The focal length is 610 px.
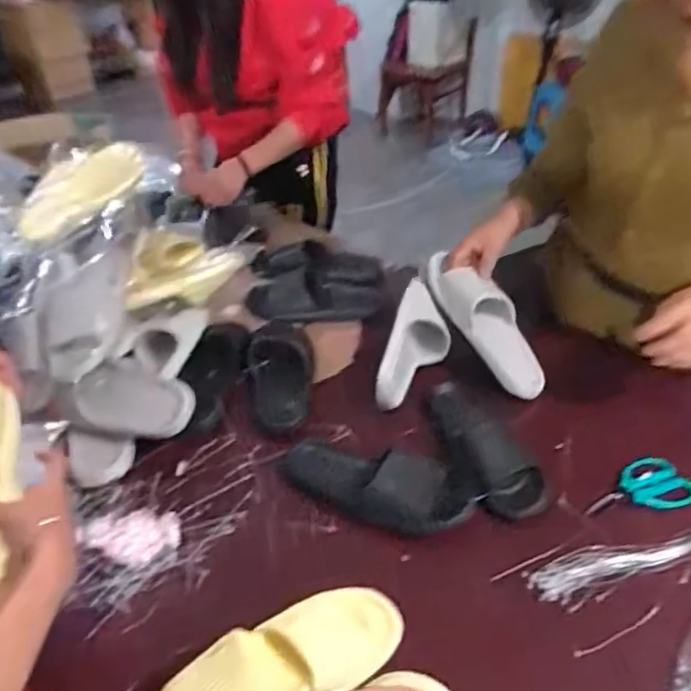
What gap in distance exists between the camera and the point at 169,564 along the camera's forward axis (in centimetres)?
75.9

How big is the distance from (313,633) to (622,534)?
1.336 feet

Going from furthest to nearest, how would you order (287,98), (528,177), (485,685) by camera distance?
(287,98) → (528,177) → (485,685)

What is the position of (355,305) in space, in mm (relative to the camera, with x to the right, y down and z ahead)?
(19, -76, 1167)

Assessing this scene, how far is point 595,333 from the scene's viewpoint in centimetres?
110.1

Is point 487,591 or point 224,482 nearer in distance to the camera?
point 487,591

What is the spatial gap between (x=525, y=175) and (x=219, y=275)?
23.46 inches

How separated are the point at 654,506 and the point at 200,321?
0.75 metres

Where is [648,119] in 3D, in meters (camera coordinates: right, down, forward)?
(0.422, -0.315, 0.847)

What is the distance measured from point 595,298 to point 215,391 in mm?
690

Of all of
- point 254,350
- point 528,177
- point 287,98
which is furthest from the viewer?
point 287,98

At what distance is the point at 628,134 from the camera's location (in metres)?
0.87

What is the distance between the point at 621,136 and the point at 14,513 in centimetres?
89.0

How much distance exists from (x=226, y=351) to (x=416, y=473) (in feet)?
1.31

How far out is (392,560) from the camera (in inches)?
29.88

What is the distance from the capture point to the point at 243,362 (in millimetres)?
1023

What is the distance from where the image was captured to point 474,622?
69.8 cm

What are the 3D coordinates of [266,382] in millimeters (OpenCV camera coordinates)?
(-131, 61, 1006)

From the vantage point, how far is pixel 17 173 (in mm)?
2278

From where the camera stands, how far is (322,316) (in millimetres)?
1151

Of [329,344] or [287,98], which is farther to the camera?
[287,98]

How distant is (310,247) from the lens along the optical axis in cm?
125.4

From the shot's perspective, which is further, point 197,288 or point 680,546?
point 197,288
